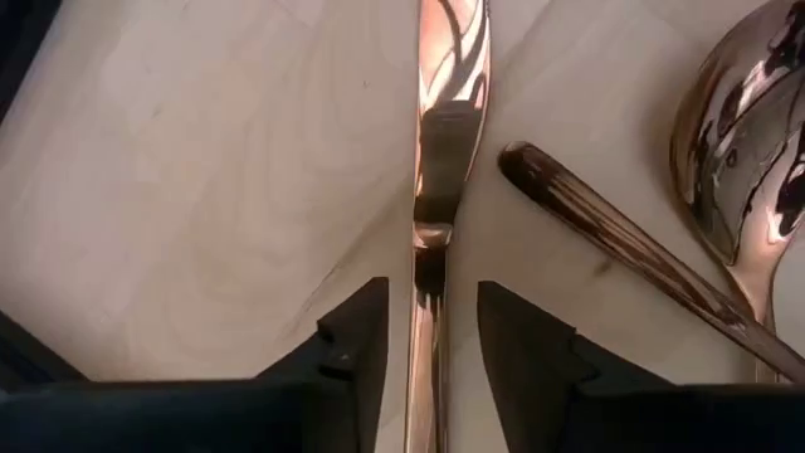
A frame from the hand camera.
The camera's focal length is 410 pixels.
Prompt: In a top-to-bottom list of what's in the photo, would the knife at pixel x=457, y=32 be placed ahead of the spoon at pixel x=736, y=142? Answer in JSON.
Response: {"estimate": "yes"}

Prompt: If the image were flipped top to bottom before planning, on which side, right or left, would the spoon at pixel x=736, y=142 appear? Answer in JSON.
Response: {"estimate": "right"}

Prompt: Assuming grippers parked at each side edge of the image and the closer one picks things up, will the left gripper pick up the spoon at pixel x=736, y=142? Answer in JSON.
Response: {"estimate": "no"}

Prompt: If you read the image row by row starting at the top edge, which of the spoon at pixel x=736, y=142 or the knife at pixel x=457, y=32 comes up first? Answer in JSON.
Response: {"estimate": "the knife"}

